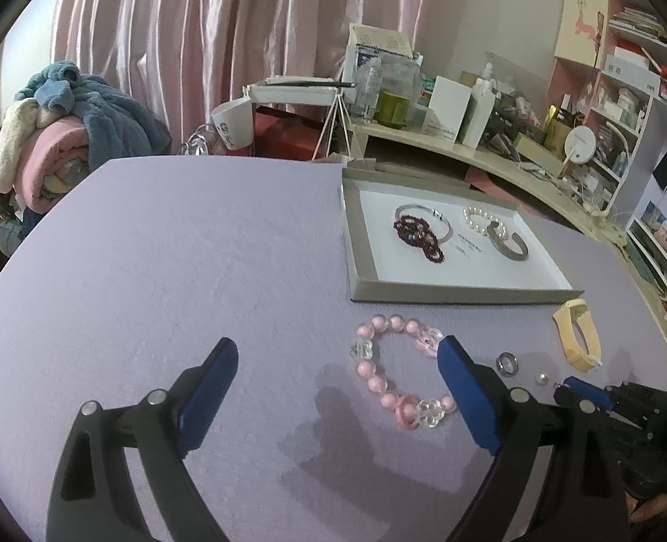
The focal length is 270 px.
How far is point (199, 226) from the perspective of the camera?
9.81 inches

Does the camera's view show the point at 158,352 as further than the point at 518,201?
No

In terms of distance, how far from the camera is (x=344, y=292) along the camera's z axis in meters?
0.216

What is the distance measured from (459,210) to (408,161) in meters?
0.431

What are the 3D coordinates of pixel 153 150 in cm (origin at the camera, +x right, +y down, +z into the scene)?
(-69.9, -46.2, 80.5)

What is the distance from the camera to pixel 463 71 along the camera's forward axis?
0.771 metres

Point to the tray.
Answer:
(355,246)

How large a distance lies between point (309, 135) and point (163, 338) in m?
0.664

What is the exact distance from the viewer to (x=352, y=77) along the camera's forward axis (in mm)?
604

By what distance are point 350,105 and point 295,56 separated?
13.29 inches

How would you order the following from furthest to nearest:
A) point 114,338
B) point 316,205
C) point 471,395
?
1. point 316,205
2. point 114,338
3. point 471,395

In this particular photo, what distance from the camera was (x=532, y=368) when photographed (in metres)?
0.179

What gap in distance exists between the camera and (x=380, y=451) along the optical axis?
0.433ft

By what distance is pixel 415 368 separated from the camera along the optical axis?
6.90 inches

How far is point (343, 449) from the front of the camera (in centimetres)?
13.1

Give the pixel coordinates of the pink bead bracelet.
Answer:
(400,370)

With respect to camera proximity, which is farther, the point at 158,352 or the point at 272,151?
the point at 272,151

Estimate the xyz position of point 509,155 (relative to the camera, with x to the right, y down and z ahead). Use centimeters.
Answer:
(61.7, -40.6, 74.5)

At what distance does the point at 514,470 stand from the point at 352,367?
0.446 ft
